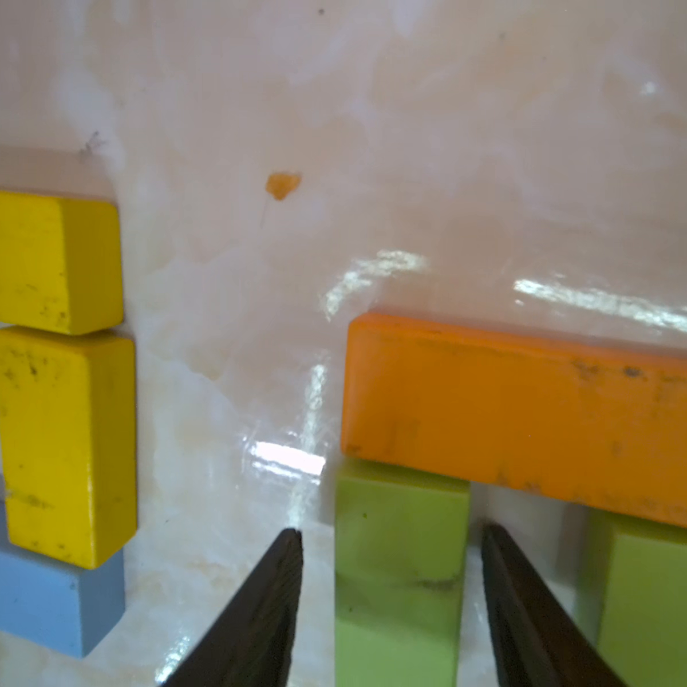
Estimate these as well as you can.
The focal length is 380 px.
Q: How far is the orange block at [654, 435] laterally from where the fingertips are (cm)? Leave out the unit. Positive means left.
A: -5.0
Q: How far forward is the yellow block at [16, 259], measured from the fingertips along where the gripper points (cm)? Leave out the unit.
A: 2.7
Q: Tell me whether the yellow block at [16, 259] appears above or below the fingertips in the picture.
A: above
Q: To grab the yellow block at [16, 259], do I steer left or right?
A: left
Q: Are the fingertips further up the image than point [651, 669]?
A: yes
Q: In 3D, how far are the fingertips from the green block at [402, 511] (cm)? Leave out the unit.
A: 1.7
